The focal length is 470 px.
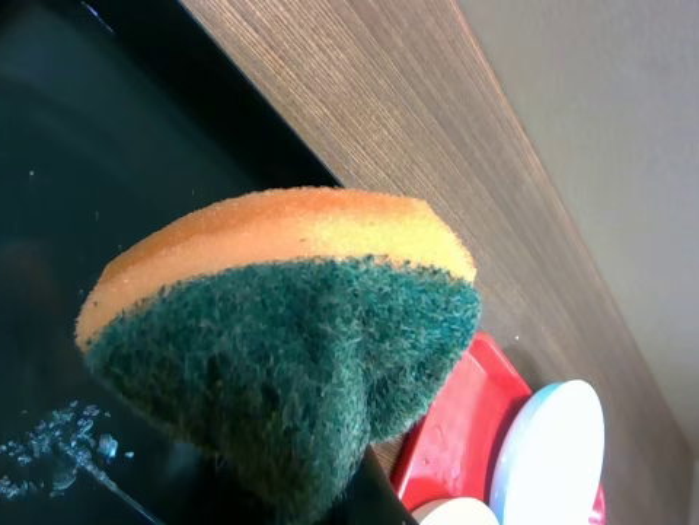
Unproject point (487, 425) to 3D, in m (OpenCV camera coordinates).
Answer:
(0.114, 0.136, 0.404)

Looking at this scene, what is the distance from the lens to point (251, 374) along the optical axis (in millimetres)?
63

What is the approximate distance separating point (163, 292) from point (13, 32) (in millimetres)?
164

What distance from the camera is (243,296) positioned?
63mm

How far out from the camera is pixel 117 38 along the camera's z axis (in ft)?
0.619

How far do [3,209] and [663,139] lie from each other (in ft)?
1.583

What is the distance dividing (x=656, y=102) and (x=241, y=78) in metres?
0.362

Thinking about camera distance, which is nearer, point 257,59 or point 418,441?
point 257,59

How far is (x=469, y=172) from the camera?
1.296ft

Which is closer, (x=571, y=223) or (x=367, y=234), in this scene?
(x=367, y=234)

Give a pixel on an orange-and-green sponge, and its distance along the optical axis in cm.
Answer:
(278,336), 6.3 cm

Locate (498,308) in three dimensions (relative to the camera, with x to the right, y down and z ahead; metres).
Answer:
(0.130, 0.040, 0.427)

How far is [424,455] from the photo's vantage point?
34.1 cm

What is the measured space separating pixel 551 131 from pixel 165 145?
38.1 cm

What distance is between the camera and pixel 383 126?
1.041ft

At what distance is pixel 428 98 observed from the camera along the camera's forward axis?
35.5 cm

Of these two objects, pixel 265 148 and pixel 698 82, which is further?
pixel 698 82

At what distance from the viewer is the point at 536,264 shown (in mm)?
484
